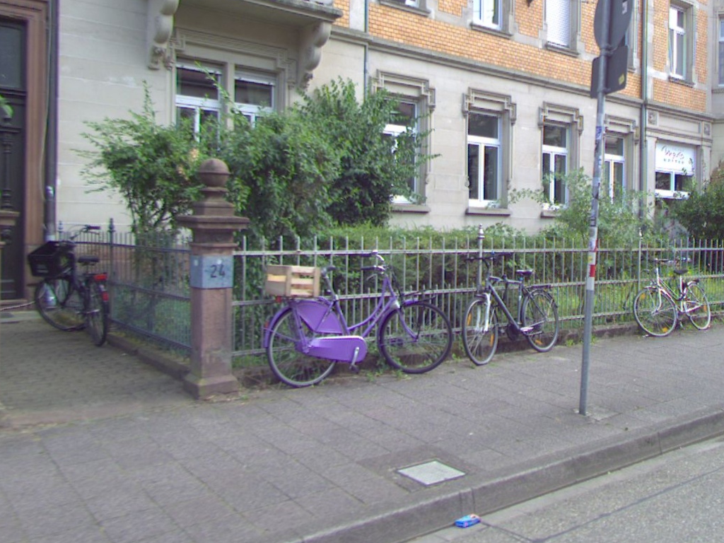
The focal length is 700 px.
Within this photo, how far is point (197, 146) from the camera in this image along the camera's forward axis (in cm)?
846

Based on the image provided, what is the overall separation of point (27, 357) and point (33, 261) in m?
1.55

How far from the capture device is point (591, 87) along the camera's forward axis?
1735 cm

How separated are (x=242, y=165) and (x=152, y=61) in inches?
222

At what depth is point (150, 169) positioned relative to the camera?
26.7 ft

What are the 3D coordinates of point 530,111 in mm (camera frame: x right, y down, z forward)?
(4023, -3682, 16260)

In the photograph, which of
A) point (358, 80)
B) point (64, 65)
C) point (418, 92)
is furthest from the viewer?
point (418, 92)

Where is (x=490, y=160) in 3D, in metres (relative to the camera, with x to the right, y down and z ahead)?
(3.22, -2.66, 17.21)

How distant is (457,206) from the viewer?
15.2 metres

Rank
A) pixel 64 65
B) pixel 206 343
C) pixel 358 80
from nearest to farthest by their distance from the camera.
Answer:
1. pixel 206 343
2. pixel 64 65
3. pixel 358 80

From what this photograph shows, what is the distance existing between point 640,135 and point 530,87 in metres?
4.47

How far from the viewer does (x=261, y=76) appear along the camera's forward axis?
12712 mm

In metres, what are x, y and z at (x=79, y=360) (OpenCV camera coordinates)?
(-2.64, 0.81, 7.10)

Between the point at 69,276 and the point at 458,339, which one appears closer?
the point at 458,339

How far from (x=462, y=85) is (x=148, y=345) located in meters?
10.1

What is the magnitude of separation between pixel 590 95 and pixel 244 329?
13.5 meters

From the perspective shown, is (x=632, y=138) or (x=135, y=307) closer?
(x=135, y=307)

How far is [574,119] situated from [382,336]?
12.6 meters

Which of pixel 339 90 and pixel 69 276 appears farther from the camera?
pixel 339 90

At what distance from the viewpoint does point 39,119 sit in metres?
10.8

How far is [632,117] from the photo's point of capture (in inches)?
728

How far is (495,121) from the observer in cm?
1642

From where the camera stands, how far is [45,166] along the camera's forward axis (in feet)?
35.7
